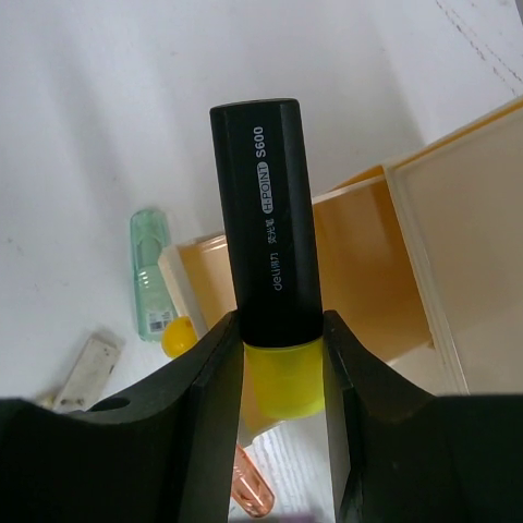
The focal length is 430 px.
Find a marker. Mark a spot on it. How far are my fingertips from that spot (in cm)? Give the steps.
Where the fingertips would meet: at (284, 320), depth ≈ 14.9 cm
Marker: at (257, 135), depth ≈ 11.2 cm
Ahead = object depth - fingertip depth = 11.2 - 14.9 = -3.7 cm
Right of the fingertips ≈ -0.6 cm
Down from the fingertips ≈ -5.3 cm
Straight-line distance = √(ahead² + right² + down²) = √((-3.7)² + (-0.6)² + (-5.3)²) = 6.5 cm
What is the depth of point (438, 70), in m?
0.39
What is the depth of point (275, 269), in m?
0.12
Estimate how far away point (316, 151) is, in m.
0.34
